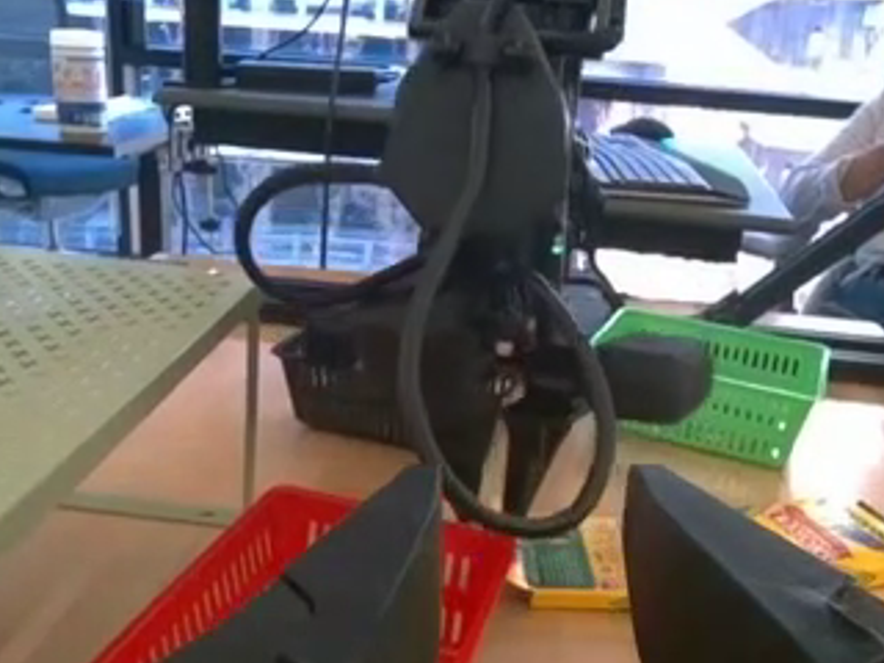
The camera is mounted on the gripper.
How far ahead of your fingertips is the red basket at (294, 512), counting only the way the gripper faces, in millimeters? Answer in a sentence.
The red basket at (294, 512) is 250 mm ahead.

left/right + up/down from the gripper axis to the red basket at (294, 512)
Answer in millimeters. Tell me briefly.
79 mm left and 146 mm down, then it's aligned.

